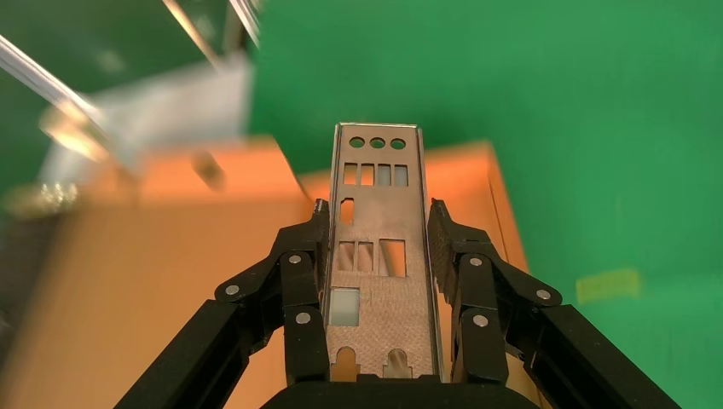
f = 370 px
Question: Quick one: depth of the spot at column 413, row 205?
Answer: 175mm

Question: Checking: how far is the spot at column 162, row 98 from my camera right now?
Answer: 703mm

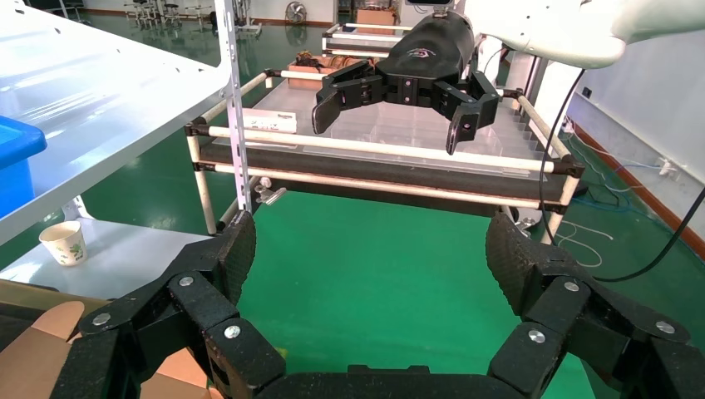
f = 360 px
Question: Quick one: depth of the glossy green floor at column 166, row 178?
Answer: 2402mm

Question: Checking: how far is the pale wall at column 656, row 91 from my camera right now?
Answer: 2312mm

